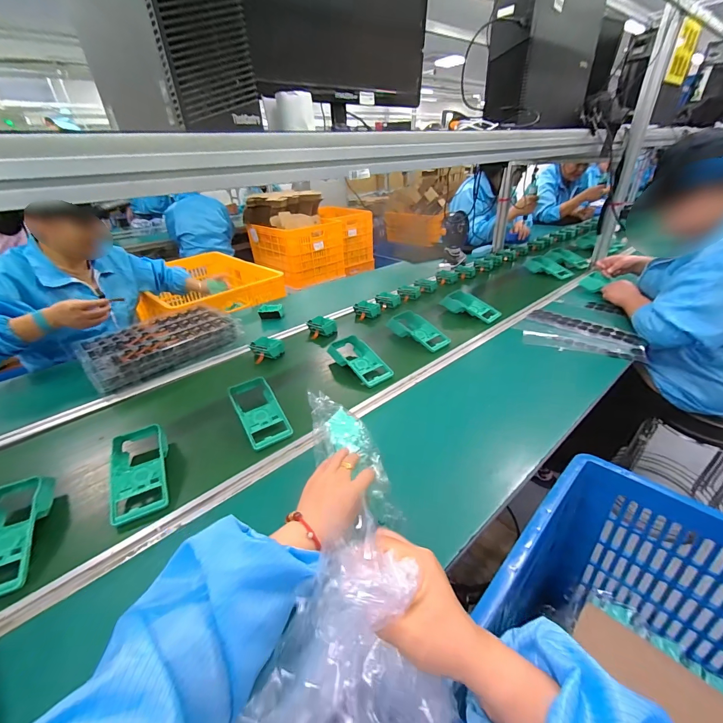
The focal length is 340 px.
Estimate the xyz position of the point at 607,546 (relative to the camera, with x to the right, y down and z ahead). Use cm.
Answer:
(43.6, 32.9, 59.5)

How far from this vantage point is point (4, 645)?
1.270ft

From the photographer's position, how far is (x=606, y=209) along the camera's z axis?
1316mm

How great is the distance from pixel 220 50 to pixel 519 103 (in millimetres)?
787

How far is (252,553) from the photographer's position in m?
0.291

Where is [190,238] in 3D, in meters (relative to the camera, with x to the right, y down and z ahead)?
(-1.224, -0.885, 2.402)

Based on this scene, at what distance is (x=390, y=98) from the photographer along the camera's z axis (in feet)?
2.560

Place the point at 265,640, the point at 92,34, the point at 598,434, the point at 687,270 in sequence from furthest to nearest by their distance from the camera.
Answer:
the point at 598,434
the point at 687,270
the point at 92,34
the point at 265,640

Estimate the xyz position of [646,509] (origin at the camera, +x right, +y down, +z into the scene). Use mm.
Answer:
(453, 236, 534)

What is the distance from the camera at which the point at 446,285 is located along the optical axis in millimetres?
1417

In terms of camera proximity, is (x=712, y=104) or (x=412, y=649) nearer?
(x=412, y=649)

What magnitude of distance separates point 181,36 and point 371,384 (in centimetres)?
63.2

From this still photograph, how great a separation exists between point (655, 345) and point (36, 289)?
1.725 metres

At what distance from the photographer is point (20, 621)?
404 millimetres

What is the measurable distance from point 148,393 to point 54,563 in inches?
17.02

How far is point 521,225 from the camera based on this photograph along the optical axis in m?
1.933

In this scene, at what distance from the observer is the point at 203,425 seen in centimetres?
74.2

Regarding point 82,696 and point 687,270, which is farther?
point 687,270

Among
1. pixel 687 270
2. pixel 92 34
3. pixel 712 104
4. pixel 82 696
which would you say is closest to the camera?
pixel 82 696

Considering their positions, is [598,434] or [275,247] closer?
[598,434]

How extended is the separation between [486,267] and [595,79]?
1077 millimetres

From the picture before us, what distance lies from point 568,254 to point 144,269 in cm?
180.4

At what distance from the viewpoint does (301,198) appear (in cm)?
259.6
